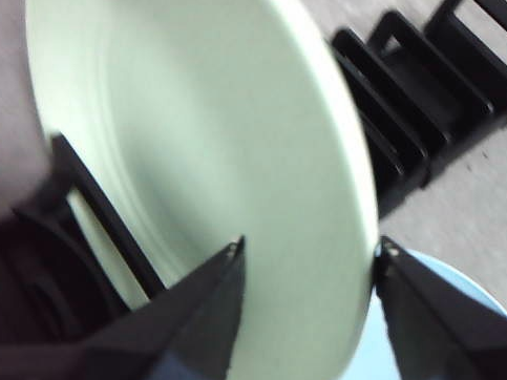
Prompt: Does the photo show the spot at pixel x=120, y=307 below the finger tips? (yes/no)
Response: yes

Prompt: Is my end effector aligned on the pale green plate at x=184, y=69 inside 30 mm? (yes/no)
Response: no

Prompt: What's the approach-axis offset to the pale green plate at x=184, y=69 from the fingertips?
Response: 90 mm

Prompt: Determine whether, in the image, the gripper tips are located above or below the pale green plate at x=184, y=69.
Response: below

